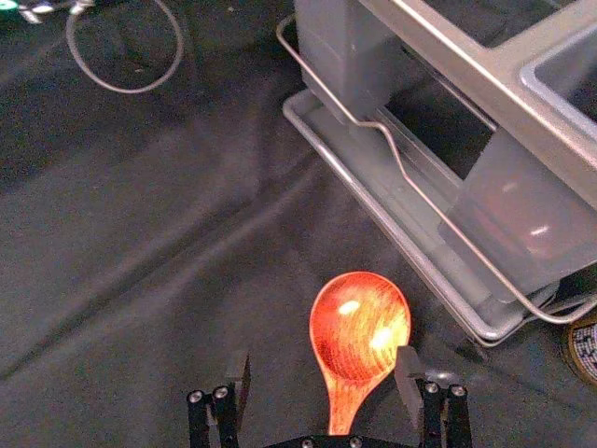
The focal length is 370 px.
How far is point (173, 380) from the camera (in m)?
0.235
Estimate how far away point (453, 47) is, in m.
0.127
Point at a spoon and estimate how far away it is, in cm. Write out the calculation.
Position in the image: (359, 324)
Edges: (317, 359), (407, 342)
Span in the image = sqrt((407 - 317)^2 + (359 - 342)^2) = 92 px
Actual span: about 5.5 cm
Depth = focal length * actual span / span in the image = 370 * 5.5 / 92 = 22.1 cm
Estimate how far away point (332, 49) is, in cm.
22.1
